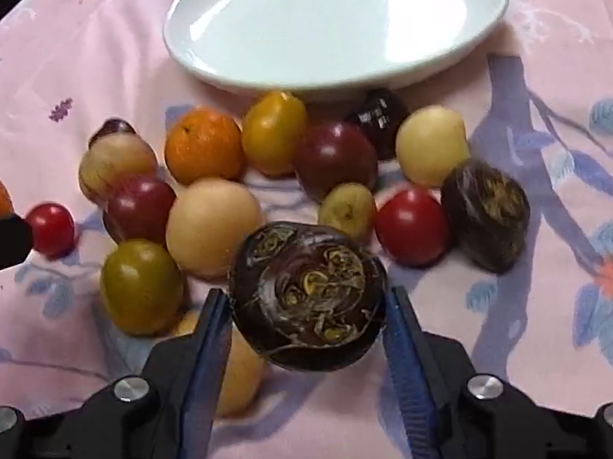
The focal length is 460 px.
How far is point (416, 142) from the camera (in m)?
0.217
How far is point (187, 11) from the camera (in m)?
0.346
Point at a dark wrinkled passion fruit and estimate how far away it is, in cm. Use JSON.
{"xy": [308, 304], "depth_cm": 10.9}
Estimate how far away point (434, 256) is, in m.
0.193
